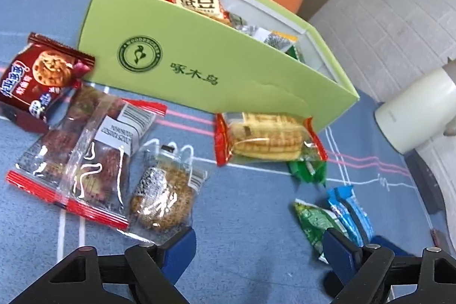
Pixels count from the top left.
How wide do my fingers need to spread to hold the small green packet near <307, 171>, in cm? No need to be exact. Around 2 cm.
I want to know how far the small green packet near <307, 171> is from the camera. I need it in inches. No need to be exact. Around 11 in.
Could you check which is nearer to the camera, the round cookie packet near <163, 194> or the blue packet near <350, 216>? The round cookie packet.
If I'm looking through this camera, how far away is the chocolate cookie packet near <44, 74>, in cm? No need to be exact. Around 14 cm.
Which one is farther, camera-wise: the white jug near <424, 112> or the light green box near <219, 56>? The white jug.
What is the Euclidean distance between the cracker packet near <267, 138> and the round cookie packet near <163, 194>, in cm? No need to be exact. Around 12 cm.
